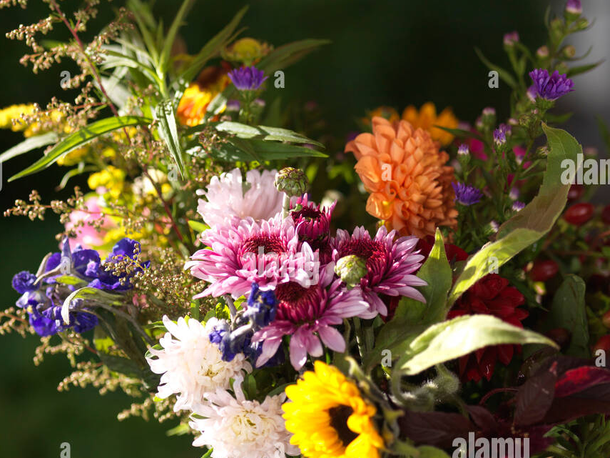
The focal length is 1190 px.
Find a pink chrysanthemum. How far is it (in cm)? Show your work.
Pixel: (252, 258)
Endpoints: (187, 262), (314, 253)
Apparent size = √((314 - 187)² + (262 - 253)²) = 127 px
Physical size ≈ 5.7 cm
Depth = focal length × physical size / apparent size = 1190 × 5.7 / 127 = 53.4 cm
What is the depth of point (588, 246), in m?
0.629
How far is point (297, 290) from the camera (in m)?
0.529
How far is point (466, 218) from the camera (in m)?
0.605
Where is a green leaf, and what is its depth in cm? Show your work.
Pixel: (524, 218)
Endpoints: (450, 305), (576, 143)
Apparent size = √((576 - 450)² + (305 - 143)²) = 205 px
Physical size ≈ 9.1 cm
Depth = focal length × physical size / apparent size = 1190 × 9.1 / 205 = 52.8 cm
